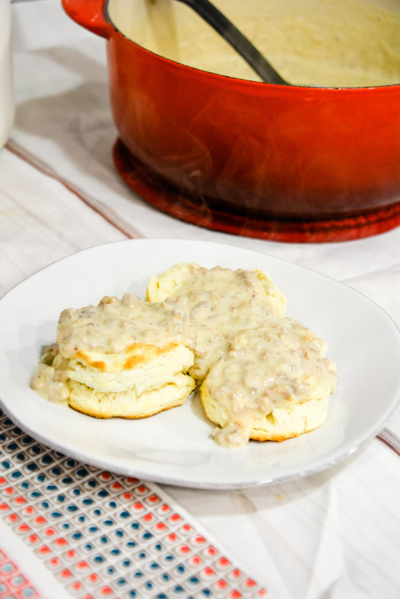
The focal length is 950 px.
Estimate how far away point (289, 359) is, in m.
0.455
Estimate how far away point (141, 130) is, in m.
0.605
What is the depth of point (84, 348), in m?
0.439
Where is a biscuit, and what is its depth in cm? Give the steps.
Position in the image: (188, 269)
Edges: (149, 280), (282, 293)
Size in pixels = sqrt((282 - 149)**2 + (293 - 280)**2) = 134 px
True size ~ 7.2 cm
Depth = focal length * true size / size in pixels = 950 * 7.2 / 134 = 51.0 cm
